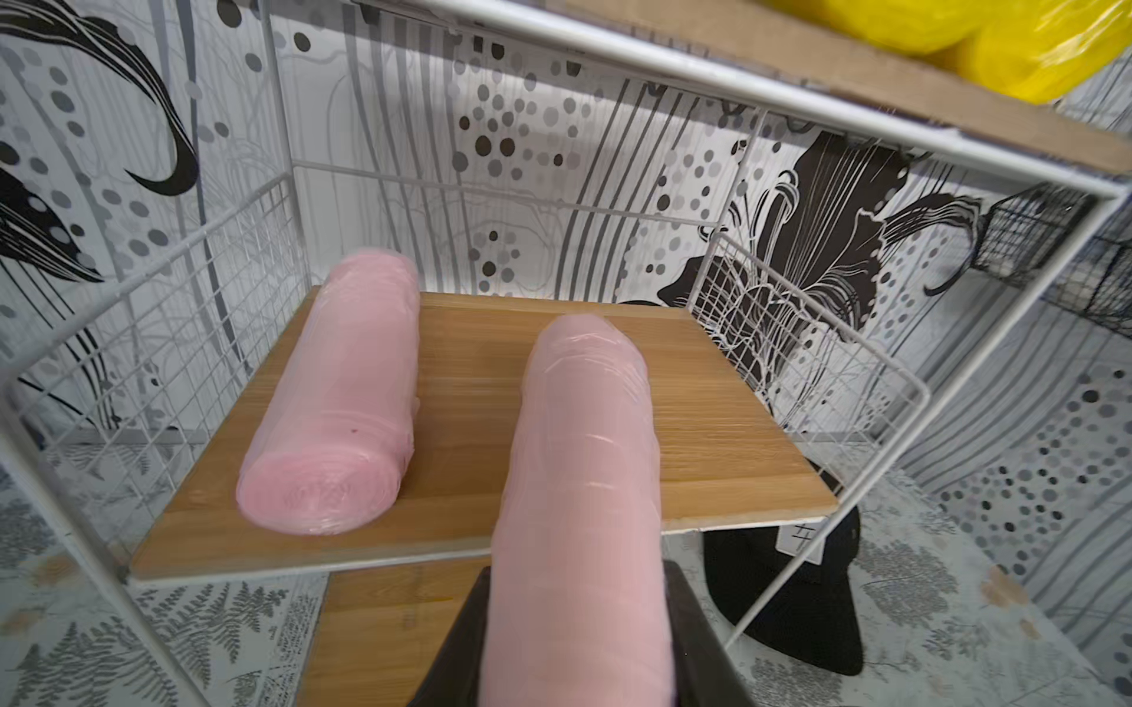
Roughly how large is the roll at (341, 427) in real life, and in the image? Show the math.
Physical size ~ 13.5 cm
Edge pixels: (296, 533), (412, 263)
Size in pixels = sqrt((412 - 296)**2 + (533 - 263)**2) = 294 px
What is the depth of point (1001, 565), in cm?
57.1
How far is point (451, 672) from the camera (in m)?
0.066
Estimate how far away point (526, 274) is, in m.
0.441
